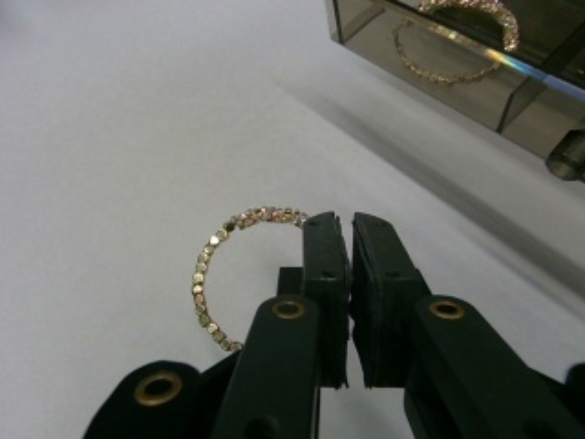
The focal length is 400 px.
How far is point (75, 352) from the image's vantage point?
14.7cm

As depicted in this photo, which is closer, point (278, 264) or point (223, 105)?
point (278, 264)

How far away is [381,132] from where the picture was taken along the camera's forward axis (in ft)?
0.573

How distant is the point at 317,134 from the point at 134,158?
8.7cm

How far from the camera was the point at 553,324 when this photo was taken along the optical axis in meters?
0.123

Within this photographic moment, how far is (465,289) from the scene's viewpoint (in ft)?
0.439

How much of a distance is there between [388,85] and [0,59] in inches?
9.43

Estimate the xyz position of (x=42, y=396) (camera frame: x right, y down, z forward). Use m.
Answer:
(-0.086, 0.061, 0.141)

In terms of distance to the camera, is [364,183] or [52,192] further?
[52,192]

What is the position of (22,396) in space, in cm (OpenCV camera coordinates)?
(-9.4, 6.1, 14.2)

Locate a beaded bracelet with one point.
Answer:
(214,266)

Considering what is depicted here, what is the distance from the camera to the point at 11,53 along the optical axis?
255mm

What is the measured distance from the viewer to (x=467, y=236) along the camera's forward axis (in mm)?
143

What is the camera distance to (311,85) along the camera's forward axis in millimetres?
197

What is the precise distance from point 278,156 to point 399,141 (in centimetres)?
5.3

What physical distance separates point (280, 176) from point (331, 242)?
8.7 centimetres

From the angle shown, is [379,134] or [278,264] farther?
[379,134]

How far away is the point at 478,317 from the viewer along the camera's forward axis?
66 mm
